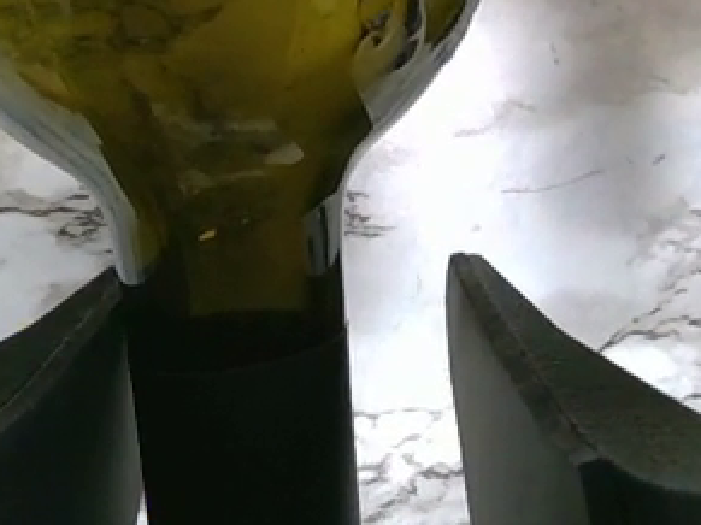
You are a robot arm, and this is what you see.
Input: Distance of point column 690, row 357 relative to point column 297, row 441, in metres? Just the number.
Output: 0.17
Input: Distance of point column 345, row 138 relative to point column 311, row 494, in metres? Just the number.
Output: 0.04
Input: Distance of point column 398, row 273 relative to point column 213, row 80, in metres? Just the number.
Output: 0.13
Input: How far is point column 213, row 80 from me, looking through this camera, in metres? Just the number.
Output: 0.09
